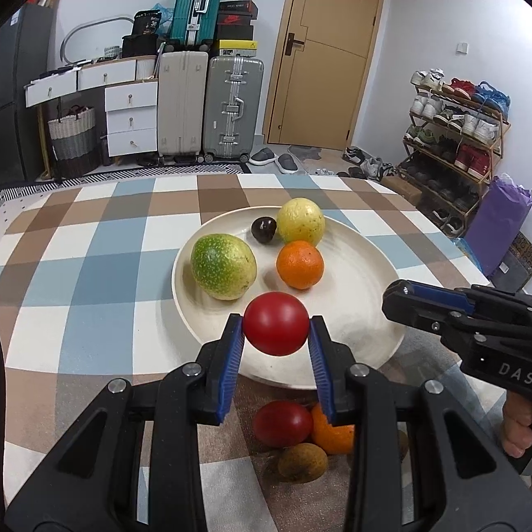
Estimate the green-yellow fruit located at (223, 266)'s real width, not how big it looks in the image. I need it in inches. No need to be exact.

I'd say 2 in.

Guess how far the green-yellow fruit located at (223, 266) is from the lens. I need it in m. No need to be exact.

Approximately 0.20 m.

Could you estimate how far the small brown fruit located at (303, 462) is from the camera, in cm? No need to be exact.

The depth is 11 cm.

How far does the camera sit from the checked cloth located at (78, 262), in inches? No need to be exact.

9 in from the camera.

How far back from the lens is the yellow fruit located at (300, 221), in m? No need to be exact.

Roughly 0.27 m from the viewpoint.

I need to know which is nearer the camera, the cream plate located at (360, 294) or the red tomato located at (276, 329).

The red tomato sits closer.

